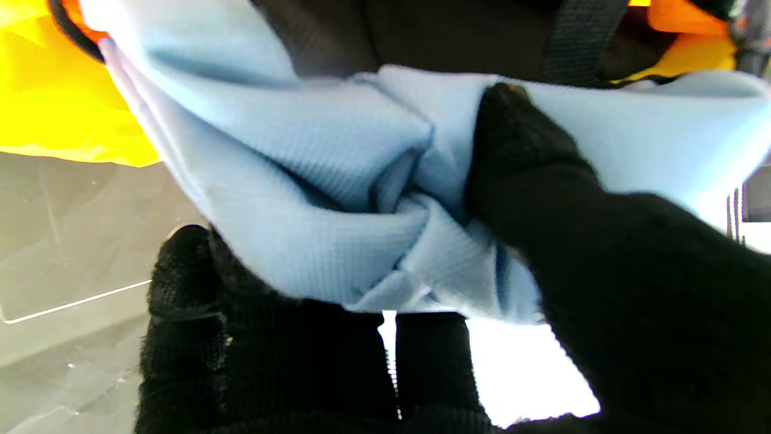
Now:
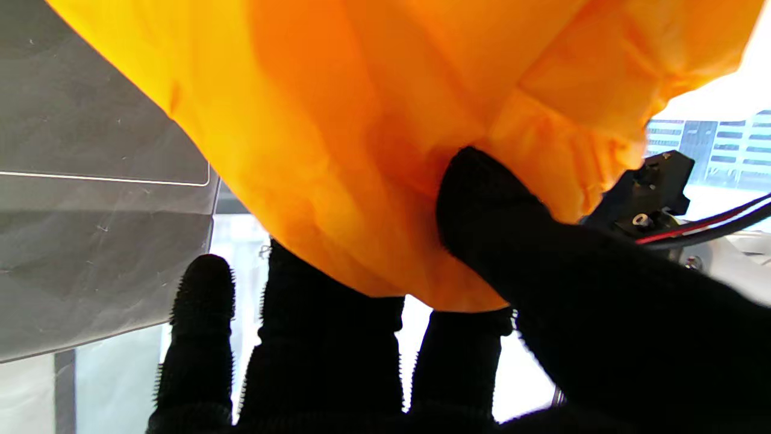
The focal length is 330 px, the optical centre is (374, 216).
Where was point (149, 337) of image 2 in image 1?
hidden
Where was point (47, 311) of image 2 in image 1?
hidden
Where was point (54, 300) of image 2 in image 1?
hidden
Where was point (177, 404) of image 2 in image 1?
on the gripper
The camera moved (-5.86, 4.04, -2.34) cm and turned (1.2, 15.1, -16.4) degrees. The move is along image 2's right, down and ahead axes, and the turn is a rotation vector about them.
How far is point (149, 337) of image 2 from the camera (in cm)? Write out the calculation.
In image 1: hidden, so can't triangulate
Estimated depth ≈ 51.0 cm
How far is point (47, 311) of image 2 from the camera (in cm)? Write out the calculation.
In image 1: hidden, so can't triangulate
Estimated depth ≈ 39.5 cm
